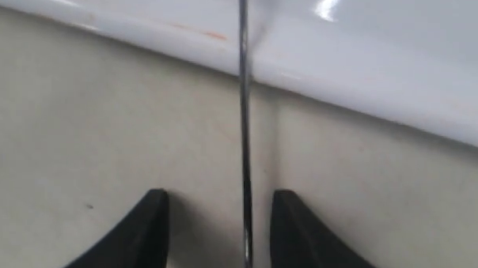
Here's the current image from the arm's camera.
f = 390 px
how far the metal skewer from gripper fingers
Reply in plain English.
4.6 centimetres from the fingertips.

